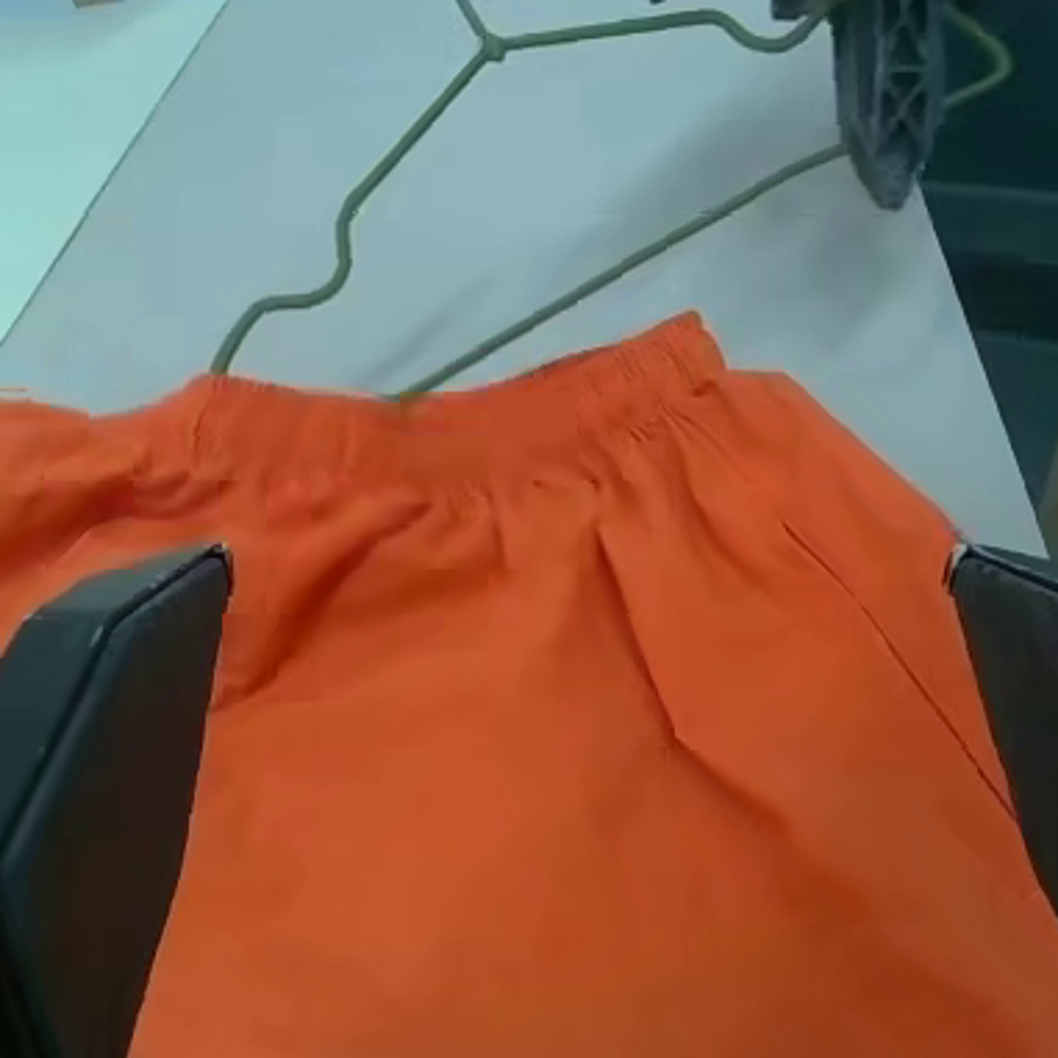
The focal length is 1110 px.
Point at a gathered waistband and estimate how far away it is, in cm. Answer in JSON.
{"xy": [245, 429], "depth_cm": 36.8}
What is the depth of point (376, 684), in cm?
30.9
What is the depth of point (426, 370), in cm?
42.8
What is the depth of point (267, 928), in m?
0.263
